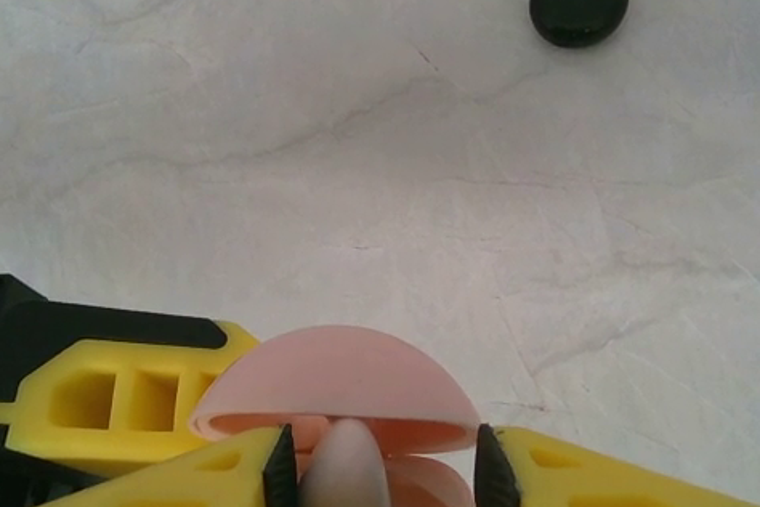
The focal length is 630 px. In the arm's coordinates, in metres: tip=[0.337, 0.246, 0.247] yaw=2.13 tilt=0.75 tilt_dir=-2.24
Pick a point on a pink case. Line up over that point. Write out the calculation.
Pink case: at (334, 389)
Where the gripper would land: (384, 459)
Error right in the picture ≈ -0.007 m
Error up in the picture ≈ 0.010 m
Picture right, in the arm's axes = (cos(yaw), sin(yaw)) = (cos(2.13), sin(2.13)) = (-0.531, 0.848)
Picture up, in the arm's axes = (-sin(yaw), cos(yaw)) = (-0.848, -0.531)
Move = error right * picture right + error up * picture up = -0.007 * (-0.531, 0.848) + 0.010 * (-0.848, -0.531) = (-0.005, -0.011) m
New position = tip + move = (0.337, 0.246) + (-0.005, -0.011) = (0.332, 0.235) m
Length of the move = sqrt((-0.005)^2 + (-0.011)^2) = 0.012 m
Lined up to begin with (within 0.02 m)? 0.012 < 0.02, so yes
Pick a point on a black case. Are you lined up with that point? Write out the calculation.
Black case: at (579, 0)
Where the gripper would land: (384, 459)
Error right in the picture ≈ 0.043 m
Error up in the picture ≈ 0.196 m
Picture right, in the arm's axes = (cos(yaw), sin(yaw)) = (cos(2.13), sin(2.13)) = (-0.531, 0.848)
Picture up, in the arm's axes = (-sin(yaw), cos(yaw)) = (-0.848, -0.531)
Move = error right * picture right + error up * picture up = 0.043 * (-0.531, 0.848) + 0.196 * (-0.848, -0.531) = (-0.189, -0.068) m
New position = tip + move = (0.337, 0.246) + (-0.189, -0.068) = (0.148, 0.178) m
Length of the move = sqrt((-0.189)^2 + (-0.068)^2) = 0.201 m
Lined up (within 0.02 m)? 0.201 >= 0.02, so no
